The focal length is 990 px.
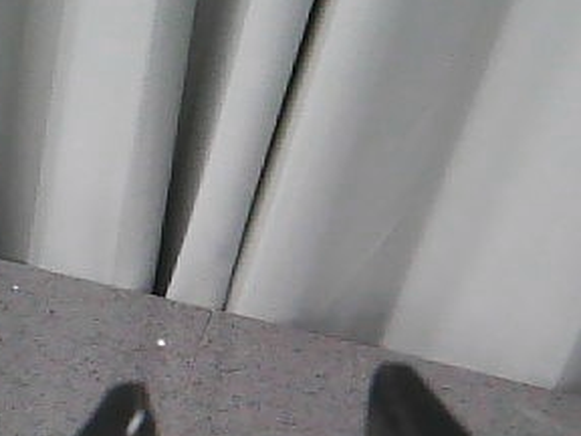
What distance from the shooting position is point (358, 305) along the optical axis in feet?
2.366

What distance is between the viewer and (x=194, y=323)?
0.673m

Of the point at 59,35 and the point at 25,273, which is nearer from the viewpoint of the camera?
the point at 59,35

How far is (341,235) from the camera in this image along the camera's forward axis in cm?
67.4

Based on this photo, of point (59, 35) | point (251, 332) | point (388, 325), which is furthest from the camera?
point (388, 325)

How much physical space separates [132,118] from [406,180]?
188mm

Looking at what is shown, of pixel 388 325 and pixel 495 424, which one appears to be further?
pixel 388 325

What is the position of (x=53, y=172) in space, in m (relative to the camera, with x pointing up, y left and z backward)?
(0.031, 0.162, -0.674)

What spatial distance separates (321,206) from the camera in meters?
0.651

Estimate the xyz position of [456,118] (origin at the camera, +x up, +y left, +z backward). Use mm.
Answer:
(66, -109, -653)

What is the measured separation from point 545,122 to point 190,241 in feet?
0.801

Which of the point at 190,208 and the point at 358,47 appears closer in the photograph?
the point at 358,47

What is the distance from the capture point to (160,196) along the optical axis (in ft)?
2.181

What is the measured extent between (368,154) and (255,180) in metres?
0.075

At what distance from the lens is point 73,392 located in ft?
1.938

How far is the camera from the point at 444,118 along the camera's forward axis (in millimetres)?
650

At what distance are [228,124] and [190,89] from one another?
40 millimetres

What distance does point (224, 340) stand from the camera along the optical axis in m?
0.664

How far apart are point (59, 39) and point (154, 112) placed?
0.080 meters

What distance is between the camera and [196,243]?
0.670 metres

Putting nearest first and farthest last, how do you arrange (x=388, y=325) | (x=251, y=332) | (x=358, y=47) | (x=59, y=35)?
1. (x=358, y=47)
2. (x=59, y=35)
3. (x=251, y=332)
4. (x=388, y=325)

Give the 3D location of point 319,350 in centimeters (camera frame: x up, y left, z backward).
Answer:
(-8.9, -2.0, -67.4)

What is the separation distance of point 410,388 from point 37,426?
48.9 cm
